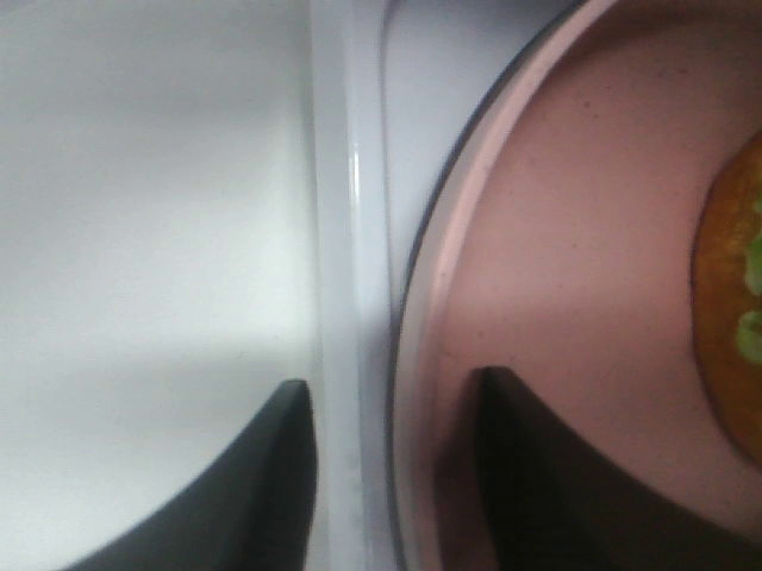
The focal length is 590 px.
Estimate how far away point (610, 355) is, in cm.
13.6
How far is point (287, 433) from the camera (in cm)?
11.1
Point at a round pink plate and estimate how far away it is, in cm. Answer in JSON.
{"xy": [561, 238], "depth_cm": 13.2}
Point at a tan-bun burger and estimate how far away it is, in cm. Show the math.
Pixel: (725, 332)
Edges: (726, 163), (726, 435)
Span in pixels = 435 − 163 = 272 px
True span ≈ 6.6 cm
Distance = focal length × true span ÷ span in pixels = 590 × 6.6 ÷ 272 = 14.3 cm
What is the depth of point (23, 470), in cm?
14.1
